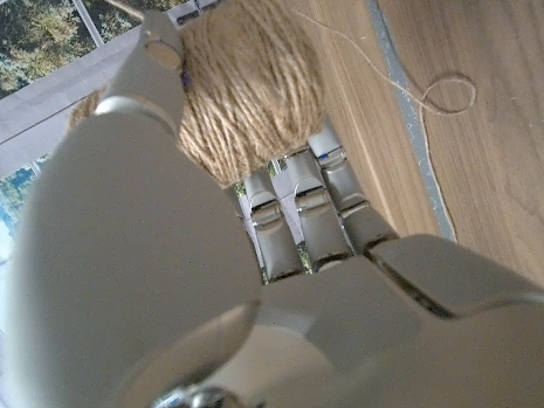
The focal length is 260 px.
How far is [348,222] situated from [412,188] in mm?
289

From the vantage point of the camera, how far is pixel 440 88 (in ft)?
0.871

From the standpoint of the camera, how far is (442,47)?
24.6cm

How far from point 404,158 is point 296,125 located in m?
0.288

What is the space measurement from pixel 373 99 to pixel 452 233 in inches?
6.91

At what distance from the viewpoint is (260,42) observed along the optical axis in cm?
9.8

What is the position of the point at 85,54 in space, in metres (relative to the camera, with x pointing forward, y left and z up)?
(0.414, 0.318, 0.235)

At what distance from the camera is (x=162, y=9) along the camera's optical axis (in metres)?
0.441

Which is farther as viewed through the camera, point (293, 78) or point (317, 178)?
point (317, 178)

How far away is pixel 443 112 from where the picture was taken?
0.900 ft

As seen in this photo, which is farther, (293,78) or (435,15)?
(435,15)

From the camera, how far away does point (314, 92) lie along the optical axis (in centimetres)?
10.3

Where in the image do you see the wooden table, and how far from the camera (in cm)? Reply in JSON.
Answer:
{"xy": [528, 168], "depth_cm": 23.6}

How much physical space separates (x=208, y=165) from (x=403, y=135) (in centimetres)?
29.6

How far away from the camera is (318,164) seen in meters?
0.133

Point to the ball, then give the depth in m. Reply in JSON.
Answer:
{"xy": [247, 91], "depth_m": 0.098}

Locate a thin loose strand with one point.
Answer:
(424, 104)

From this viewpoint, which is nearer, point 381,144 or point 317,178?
point 317,178

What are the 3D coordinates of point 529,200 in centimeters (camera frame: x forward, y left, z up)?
(24.7, -21.3, 0.2)

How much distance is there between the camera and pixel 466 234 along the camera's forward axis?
0.323m
